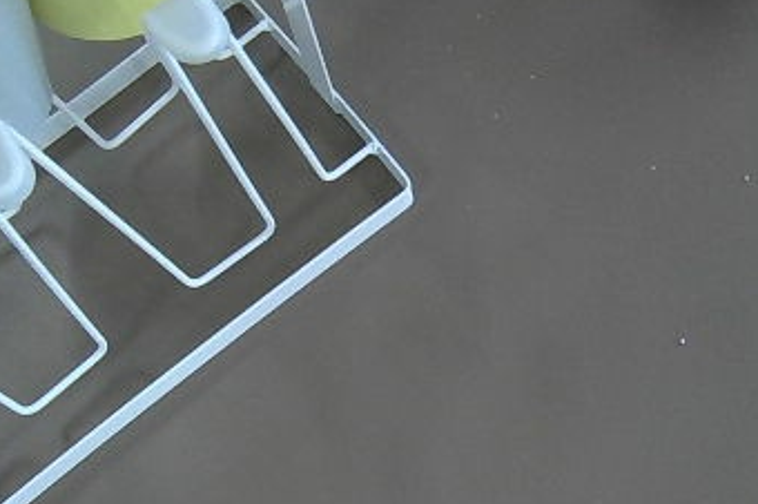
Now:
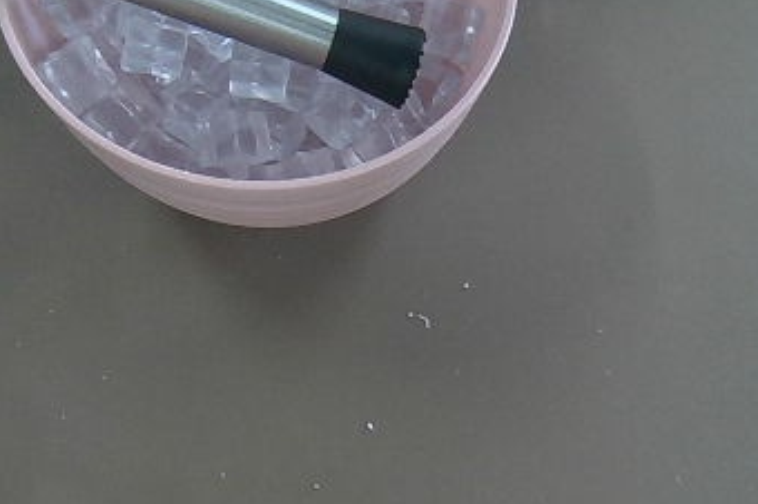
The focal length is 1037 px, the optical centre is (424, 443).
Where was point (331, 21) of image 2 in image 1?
out of view
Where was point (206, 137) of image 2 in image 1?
out of view
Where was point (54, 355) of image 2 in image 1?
[485, 57]
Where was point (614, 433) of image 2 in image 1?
out of view
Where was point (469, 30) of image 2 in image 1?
out of view
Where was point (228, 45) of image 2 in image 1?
out of view
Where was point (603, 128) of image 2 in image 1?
out of view
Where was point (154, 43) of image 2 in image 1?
out of view
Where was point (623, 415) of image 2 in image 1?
out of view
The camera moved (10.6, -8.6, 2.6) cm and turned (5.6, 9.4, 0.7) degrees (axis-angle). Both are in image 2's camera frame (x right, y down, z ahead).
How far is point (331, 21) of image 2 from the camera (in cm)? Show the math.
Same point in image 1: out of view, so can't triangulate
Depth by eye ≈ 39.5 cm
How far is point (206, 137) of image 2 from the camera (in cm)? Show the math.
Same point in image 1: out of view, so can't triangulate
Depth by eye ≈ 41.8 cm
